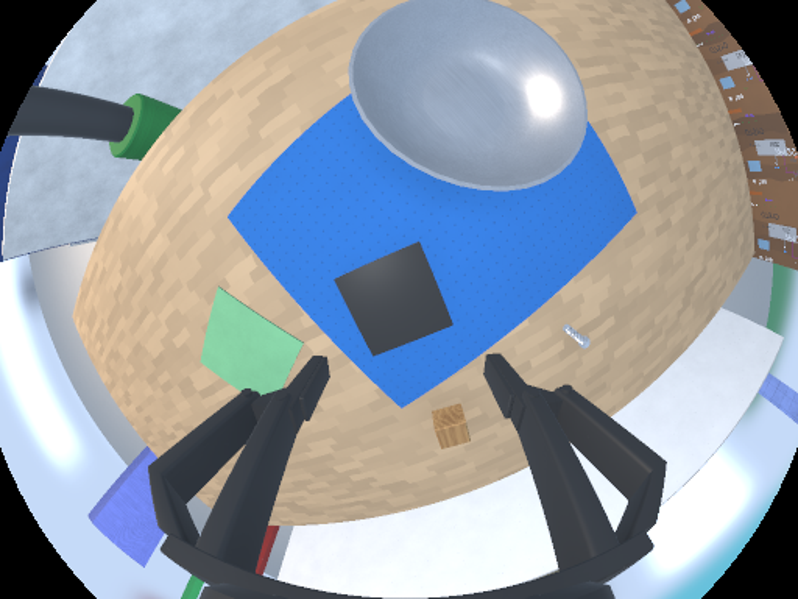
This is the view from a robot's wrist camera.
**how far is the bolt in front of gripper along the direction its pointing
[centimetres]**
10.0 centimetres

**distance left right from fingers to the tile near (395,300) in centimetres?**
left: 0.9 centimetres

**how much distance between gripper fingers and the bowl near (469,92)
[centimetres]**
22.0 centimetres

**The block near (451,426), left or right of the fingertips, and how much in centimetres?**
right: 4.4 centimetres

